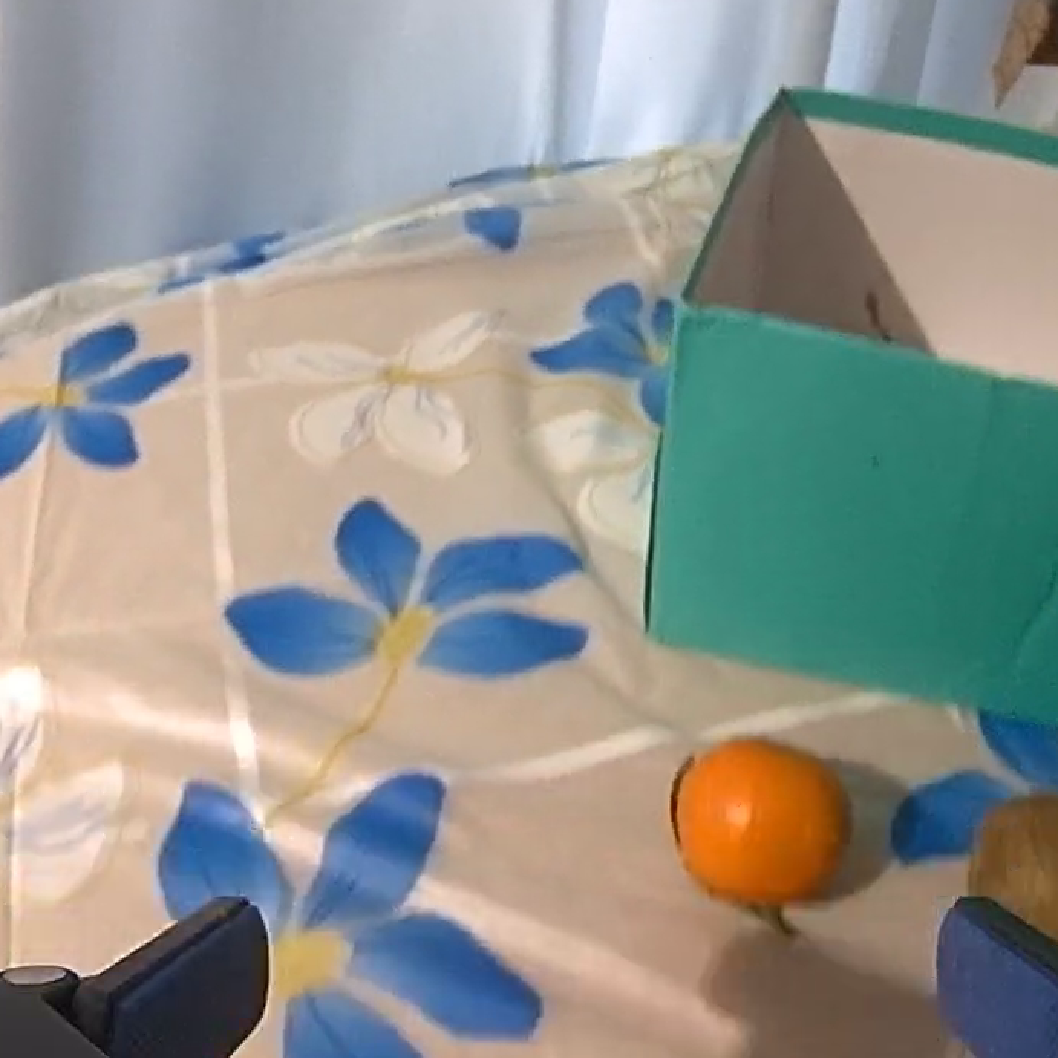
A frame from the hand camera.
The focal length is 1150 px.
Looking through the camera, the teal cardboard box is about 9.9 inches away.
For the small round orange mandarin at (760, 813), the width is 1.6 inches.
